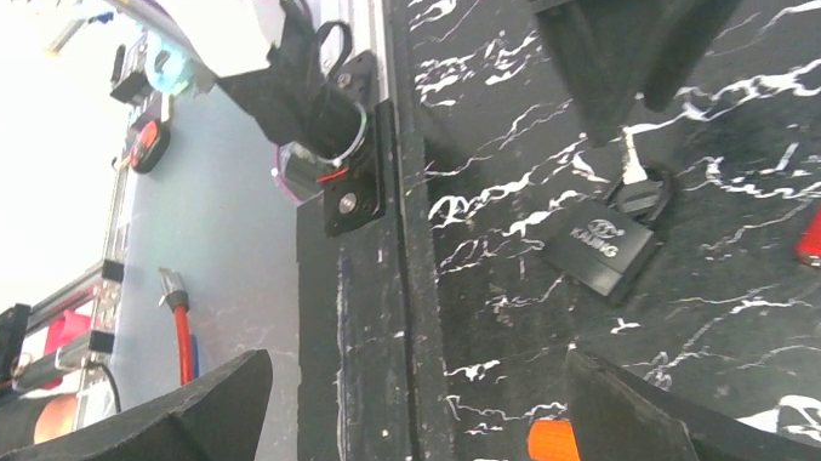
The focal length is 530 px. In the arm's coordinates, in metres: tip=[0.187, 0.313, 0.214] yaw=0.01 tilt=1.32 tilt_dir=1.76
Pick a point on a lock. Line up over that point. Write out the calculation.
Lock: pixel (599, 250)
Spot straight below the gripper: (616, 433)
Offset right in the image ≈ 0.014 m (measured in the arm's xy plane; from this camera angle, the point appears left of the landing spot)
Offset up in the image ≈ 0.101 m
Image right, in the arm's axes = (cos(yaw), sin(yaw)) = (cos(0.01), sin(0.01)) = (1.000, 0.010)
Image up, in the arm's axes = (-sin(yaw), cos(yaw)) = (-0.010, 1.000)
Move = offset right · image right + offset up · image up = 0.014 · (1.000, 0.010) + 0.101 · (-0.010, 1.000) = (0.013, 0.101) m
New position = tip + move = (0.187, 0.313) + (0.013, 0.101) = (0.200, 0.414) m
Length of the move = √(0.013² + 0.101²) = 0.102 m
Lined up before the move (within 0.02 m)? 0.102 ≥ 0.02, so no
